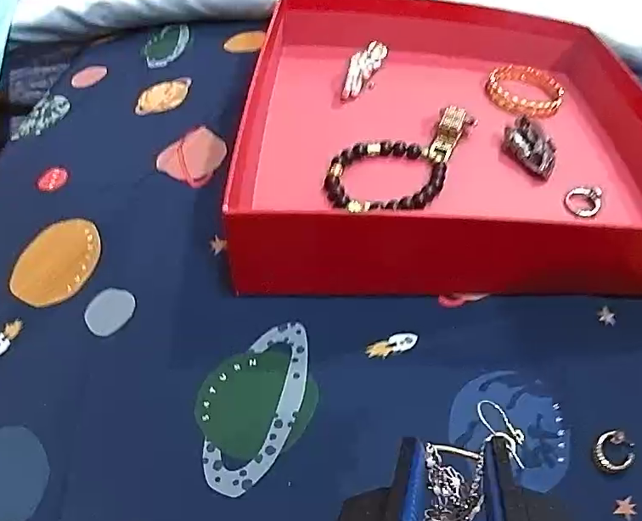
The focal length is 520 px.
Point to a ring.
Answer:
[584, 200]

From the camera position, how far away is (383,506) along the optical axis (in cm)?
9.0

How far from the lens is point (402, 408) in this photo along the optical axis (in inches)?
7.54

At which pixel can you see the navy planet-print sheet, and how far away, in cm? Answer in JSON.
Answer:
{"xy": [130, 445], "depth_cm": 18.0}

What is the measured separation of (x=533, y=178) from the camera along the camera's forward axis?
0.285m

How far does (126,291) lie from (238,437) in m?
0.088

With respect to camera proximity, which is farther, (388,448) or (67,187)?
(67,187)

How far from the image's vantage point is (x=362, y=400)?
194 millimetres

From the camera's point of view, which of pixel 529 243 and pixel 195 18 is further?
pixel 195 18

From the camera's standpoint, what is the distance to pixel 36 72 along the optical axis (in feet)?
1.392

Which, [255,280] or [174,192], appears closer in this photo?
[255,280]

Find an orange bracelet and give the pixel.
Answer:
(525, 88)

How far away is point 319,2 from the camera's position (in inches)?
13.73

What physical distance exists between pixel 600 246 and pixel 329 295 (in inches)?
4.68

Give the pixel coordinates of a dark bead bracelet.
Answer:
(389, 177)

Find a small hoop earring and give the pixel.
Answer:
(614, 450)

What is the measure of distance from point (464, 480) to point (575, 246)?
12.3cm

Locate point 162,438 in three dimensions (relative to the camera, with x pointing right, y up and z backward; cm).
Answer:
(-6.2, -6.4, -18.3)

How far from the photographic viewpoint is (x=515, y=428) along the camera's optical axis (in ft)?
0.606

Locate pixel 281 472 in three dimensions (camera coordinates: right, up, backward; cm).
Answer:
(-1.7, -7.4, -17.5)

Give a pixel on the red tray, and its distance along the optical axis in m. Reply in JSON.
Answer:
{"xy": [487, 266], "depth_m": 0.209}

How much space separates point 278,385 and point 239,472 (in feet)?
0.123

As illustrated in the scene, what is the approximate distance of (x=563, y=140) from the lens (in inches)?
12.34
